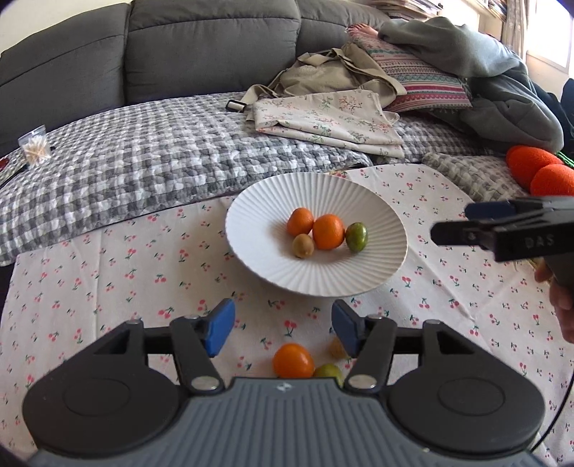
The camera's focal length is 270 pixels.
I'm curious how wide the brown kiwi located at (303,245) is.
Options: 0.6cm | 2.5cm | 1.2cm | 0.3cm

2.5cm

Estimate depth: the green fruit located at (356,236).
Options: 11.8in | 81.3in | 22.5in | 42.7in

11.8in

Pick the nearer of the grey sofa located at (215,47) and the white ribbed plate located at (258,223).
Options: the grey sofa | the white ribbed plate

the white ribbed plate

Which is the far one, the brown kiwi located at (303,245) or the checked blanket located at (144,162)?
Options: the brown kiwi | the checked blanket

the checked blanket

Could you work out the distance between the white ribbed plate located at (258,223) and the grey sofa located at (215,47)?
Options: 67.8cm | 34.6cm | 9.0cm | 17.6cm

67.8cm

